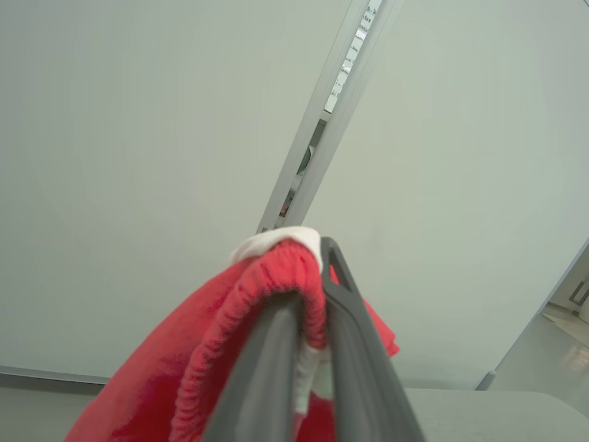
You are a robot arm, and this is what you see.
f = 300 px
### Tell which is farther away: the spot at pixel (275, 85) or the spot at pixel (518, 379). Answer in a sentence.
Depth comparison of the spot at pixel (275, 85) and the spot at pixel (518, 379): the farther is the spot at pixel (518, 379).

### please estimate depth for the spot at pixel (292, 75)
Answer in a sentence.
The estimated depth of the spot at pixel (292, 75) from the camera is 52.7 cm.

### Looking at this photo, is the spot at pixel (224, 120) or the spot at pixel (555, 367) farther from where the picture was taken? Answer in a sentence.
Of the two, the spot at pixel (224, 120) and the spot at pixel (555, 367), the farther is the spot at pixel (555, 367).

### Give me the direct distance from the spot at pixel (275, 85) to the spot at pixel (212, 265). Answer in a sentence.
The Euclidean distance from the spot at pixel (275, 85) to the spot at pixel (212, 265) measures 36.6 cm.

